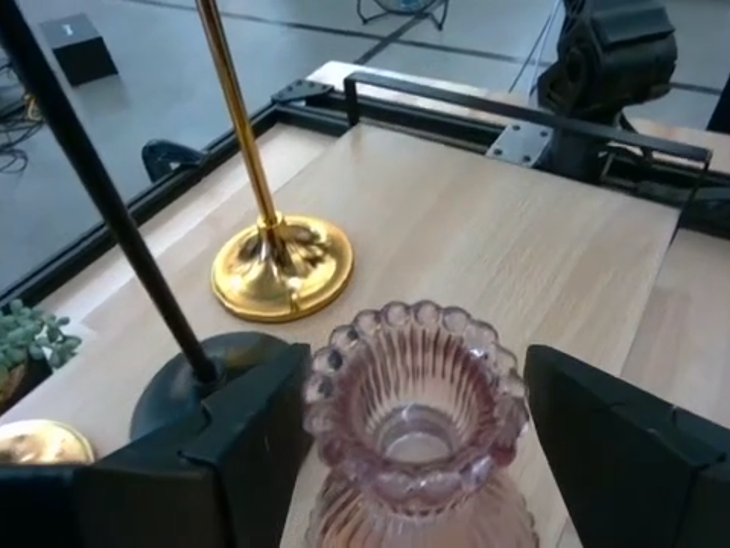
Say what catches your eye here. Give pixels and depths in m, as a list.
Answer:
- pink holder [414,411]: 0.106 m

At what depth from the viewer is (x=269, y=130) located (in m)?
0.620

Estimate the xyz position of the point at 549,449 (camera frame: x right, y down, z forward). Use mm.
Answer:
(36, 34, 94)

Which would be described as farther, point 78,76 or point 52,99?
point 78,76

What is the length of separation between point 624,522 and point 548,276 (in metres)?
0.158

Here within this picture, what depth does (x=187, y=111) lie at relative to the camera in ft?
8.180

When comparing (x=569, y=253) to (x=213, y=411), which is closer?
(x=213, y=411)

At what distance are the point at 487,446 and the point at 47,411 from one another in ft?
0.588

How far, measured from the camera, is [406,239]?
0.243 metres

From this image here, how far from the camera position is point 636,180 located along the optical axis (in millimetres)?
467

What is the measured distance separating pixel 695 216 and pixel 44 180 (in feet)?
8.032

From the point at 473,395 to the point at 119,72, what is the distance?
11.032ft

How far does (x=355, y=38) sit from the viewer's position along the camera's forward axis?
2.950m

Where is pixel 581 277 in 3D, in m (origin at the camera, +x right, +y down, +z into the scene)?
(0.096, 0.002, 0.216)

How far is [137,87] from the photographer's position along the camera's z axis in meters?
2.727

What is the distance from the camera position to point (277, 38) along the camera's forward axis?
3.053 metres

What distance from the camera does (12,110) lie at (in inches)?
103.50

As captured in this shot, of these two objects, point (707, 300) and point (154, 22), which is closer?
point (707, 300)
